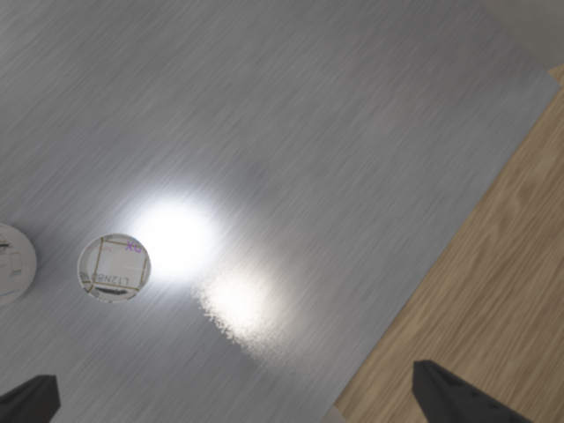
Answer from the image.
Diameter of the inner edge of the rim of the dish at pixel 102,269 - 54 mm
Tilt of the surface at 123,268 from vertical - 90 degrees
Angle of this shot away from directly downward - 12 degrees
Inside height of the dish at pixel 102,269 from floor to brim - 11 mm
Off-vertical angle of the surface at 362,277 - 90 degrees
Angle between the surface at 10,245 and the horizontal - 90 degrees
